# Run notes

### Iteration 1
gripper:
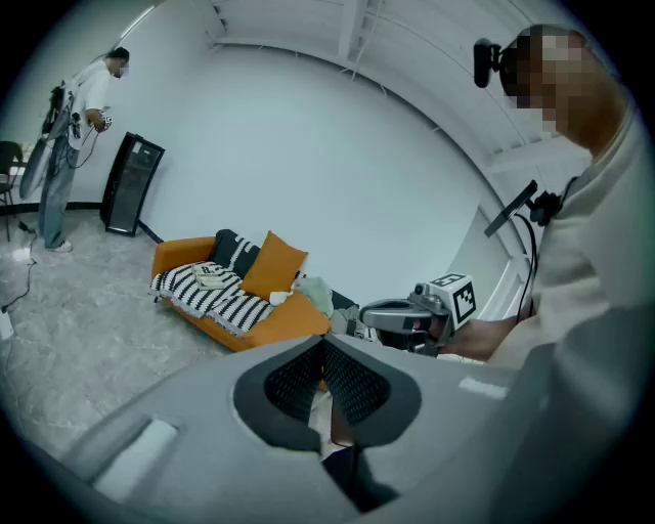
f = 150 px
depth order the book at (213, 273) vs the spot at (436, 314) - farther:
book at (213, 273)
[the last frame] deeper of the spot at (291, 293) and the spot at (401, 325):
spot at (291, 293)

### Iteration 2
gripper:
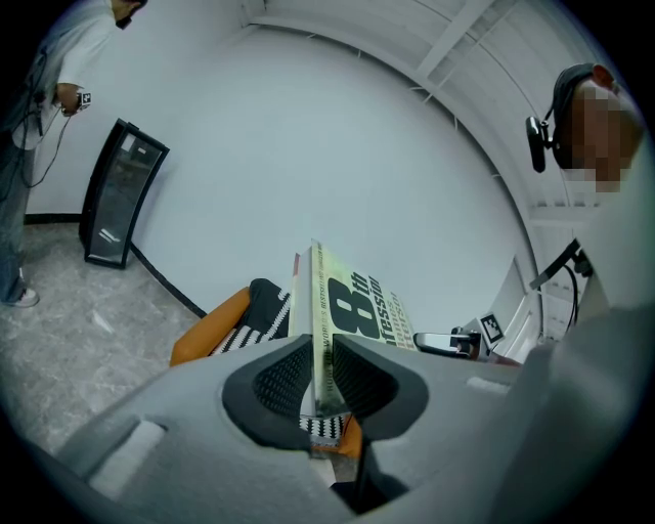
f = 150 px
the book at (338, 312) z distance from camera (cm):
13.7
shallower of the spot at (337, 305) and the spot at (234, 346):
spot at (337, 305)
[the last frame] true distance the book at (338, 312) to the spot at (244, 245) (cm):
103.4
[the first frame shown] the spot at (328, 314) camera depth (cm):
127.9
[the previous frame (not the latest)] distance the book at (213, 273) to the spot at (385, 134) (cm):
199.8
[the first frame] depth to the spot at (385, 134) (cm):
124.5
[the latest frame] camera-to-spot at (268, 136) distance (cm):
90.0
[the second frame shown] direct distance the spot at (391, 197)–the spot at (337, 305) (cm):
111.9
